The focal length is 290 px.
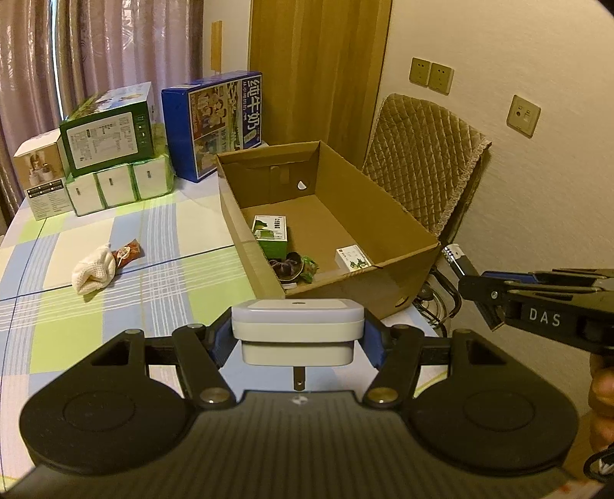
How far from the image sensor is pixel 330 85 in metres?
0.852

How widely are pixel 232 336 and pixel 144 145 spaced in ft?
1.784

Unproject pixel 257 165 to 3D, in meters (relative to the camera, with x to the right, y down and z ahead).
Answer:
(-0.079, -0.147, 0.523)

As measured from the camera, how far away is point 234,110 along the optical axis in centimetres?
65.4

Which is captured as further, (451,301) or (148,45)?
(148,45)

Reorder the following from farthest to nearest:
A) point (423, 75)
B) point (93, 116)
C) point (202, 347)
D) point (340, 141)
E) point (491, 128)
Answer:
point (340, 141), point (423, 75), point (491, 128), point (93, 116), point (202, 347)

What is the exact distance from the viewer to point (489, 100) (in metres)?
0.580

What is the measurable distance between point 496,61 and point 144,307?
0.961 metres

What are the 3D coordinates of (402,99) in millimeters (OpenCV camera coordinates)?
(336, -466, 808)

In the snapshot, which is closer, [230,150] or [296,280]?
[296,280]

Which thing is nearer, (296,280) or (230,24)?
(296,280)

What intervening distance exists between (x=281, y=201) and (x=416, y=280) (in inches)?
13.36

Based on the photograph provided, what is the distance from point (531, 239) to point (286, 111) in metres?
0.823

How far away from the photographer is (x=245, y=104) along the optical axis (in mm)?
678

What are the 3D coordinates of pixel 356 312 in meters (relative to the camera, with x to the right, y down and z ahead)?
(0.024, 0.029, 0.117)

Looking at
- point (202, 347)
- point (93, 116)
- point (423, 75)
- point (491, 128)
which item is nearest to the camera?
point (202, 347)

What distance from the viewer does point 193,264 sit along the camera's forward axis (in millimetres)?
454

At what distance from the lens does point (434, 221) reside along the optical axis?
787 mm

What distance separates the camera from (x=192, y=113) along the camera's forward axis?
1.761 feet

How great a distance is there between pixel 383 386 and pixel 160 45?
5.477 feet

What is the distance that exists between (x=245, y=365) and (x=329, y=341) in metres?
0.252

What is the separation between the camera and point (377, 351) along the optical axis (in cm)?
10.4

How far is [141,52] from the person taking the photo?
3.430 feet
